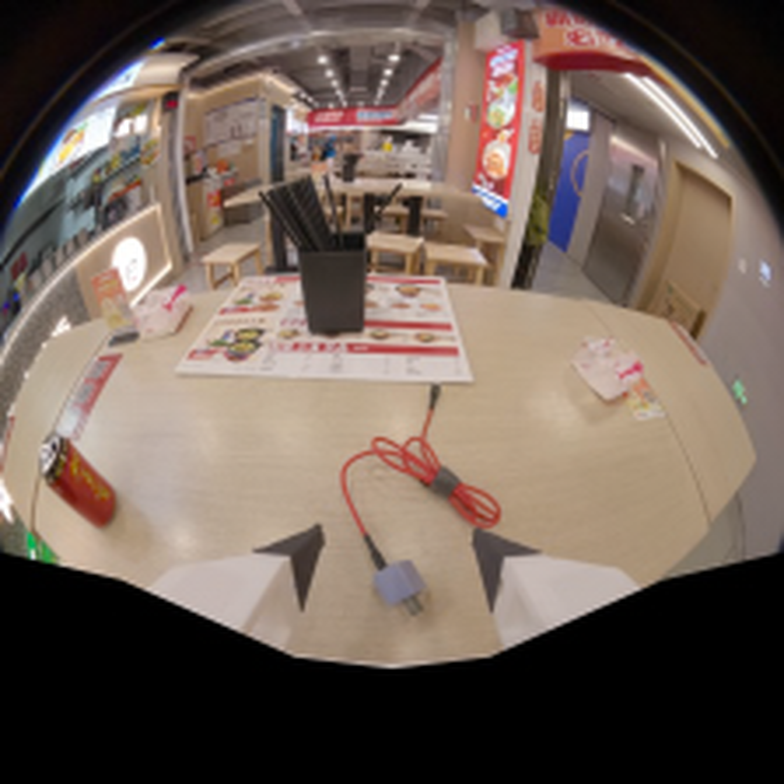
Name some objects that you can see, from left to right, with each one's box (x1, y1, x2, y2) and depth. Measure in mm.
wooden stool: [200, 245, 266, 290], 1526 mm
red charging cable: [340, 385, 500, 536], 285 mm
wooden stool: [368, 231, 424, 273], 1596 mm
wooden stool: [420, 210, 448, 238], 2356 mm
wooden stool: [424, 242, 490, 284], 1521 mm
wooden stool: [466, 224, 508, 284], 1801 mm
blue door: [550, 133, 592, 252], 3048 mm

